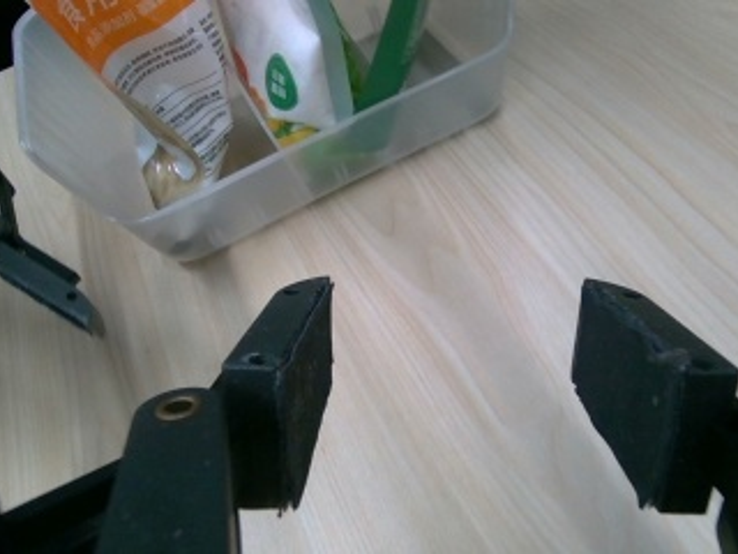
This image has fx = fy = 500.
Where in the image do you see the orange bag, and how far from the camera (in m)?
(134, 56), 0.234m
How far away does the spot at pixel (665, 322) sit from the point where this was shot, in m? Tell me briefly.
Relative to the camera, the spot at pixel (665, 322) sits at a depth of 0.080m.
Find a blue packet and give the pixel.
I can't see the blue packet here.
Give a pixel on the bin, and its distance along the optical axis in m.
(298, 174), 0.262m
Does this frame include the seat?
No.
